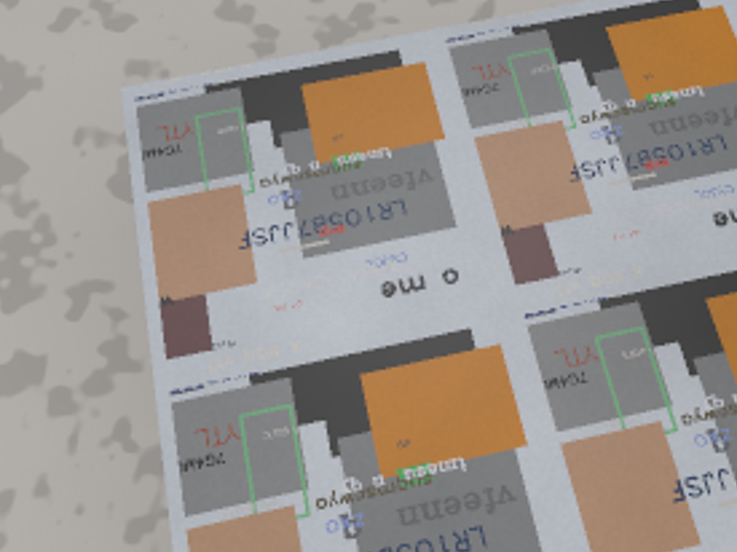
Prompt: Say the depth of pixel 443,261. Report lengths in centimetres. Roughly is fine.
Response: 21

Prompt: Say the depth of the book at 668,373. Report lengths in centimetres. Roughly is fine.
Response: 20

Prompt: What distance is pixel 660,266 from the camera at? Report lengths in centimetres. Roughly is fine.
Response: 21

